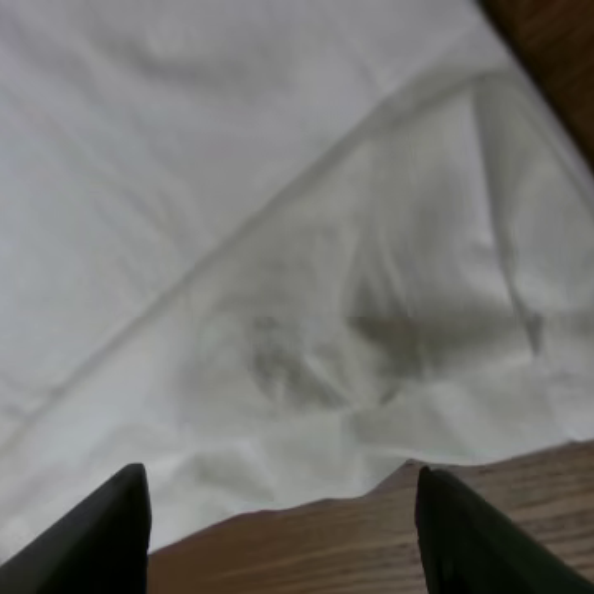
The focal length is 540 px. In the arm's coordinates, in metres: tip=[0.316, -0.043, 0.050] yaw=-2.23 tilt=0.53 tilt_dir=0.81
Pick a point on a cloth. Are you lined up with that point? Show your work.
Cloth: pixel (203, 238)
Going straight down, the gripper lands at: (417, 346)
Error right in the image: about -0.075 m
Error up in the image: about 0.019 m
Image right, in the arm's axes = (cos(yaw), sin(yaw)) = (cos(-2.23), sin(-2.23)) = (-0.612, -0.790)
Image up, in the arm's axes = (-sin(yaw), cos(yaw)) = (0.790, -0.612)
Move = error right * image right + error up * image up = -0.075 * (-0.612, -0.790) + 0.019 * (0.790, -0.612) = (0.061, 0.048) m
Target = tip + move = (0.316, -0.043) + (0.061, 0.048) = (0.377, 0.005) m
Distance to move = sqrt(0.061^2 + 0.048^2) = 0.078 m
Lined up (within 0.02 m)? 0.078 >= 0.02, so no
